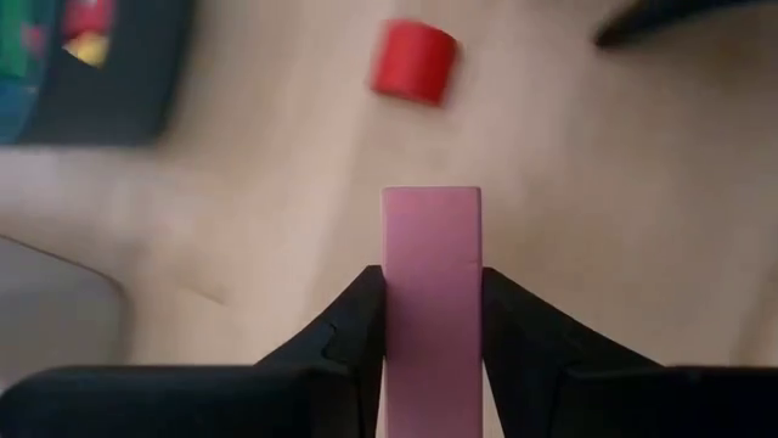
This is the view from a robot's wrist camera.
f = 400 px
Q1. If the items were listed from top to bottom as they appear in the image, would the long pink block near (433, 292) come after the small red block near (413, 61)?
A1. Yes.

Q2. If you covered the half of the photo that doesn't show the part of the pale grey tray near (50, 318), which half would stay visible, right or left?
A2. Left.

